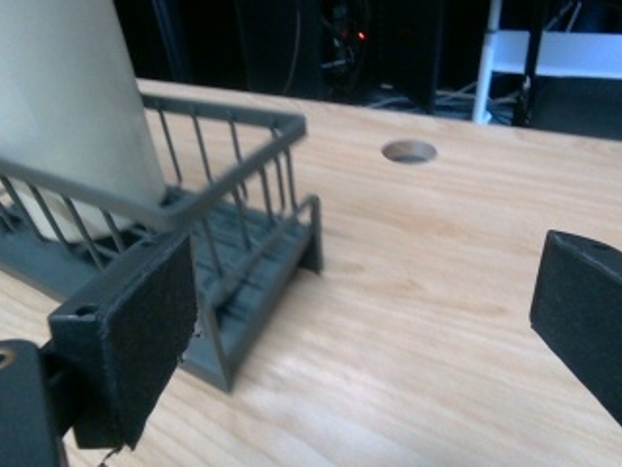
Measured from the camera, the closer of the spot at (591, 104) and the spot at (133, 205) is the spot at (133, 205).
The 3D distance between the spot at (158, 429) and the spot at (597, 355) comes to 18 cm.
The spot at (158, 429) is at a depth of 19 cm.
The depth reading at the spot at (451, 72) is 205 cm.
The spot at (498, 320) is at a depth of 23 cm.
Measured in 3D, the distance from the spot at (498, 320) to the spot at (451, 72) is 209 cm.
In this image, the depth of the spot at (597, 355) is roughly 7 cm.
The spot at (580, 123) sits 78 cm from the camera.
